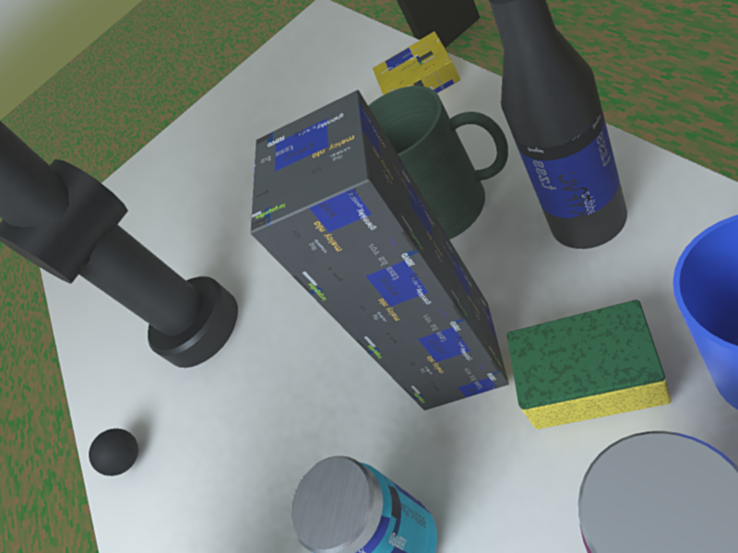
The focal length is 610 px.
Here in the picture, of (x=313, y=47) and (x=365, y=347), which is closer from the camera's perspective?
(x=365, y=347)

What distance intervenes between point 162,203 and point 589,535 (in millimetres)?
711

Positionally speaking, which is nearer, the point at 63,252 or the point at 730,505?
the point at 730,505

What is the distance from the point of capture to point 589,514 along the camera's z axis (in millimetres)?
262

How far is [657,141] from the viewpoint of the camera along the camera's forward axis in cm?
154.1

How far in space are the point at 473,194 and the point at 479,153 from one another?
0.08m

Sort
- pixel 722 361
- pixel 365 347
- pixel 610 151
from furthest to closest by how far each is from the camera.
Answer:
pixel 610 151 > pixel 365 347 > pixel 722 361

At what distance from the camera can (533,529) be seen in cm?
38.5

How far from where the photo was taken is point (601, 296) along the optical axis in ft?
1.49

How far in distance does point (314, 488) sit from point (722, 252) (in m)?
0.27

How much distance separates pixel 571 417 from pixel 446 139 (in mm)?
232

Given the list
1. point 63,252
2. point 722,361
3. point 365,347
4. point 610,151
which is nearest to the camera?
point 722,361

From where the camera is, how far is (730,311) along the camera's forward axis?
1.218 feet

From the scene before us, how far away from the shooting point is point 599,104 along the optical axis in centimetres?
39.8

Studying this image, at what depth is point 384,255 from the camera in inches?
12.93

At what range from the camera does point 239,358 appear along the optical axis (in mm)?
593

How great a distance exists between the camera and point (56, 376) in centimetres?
216.9

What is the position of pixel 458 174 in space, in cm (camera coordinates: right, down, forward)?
(7.5, -8.6, 51.5)

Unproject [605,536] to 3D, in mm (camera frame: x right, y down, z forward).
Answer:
(98, 108, 255)

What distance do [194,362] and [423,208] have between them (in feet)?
1.07

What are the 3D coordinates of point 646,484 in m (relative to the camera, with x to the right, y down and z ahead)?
(0.117, 0.088, 0.259)

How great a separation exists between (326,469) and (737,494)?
8.34 inches

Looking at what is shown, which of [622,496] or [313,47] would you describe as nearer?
[622,496]
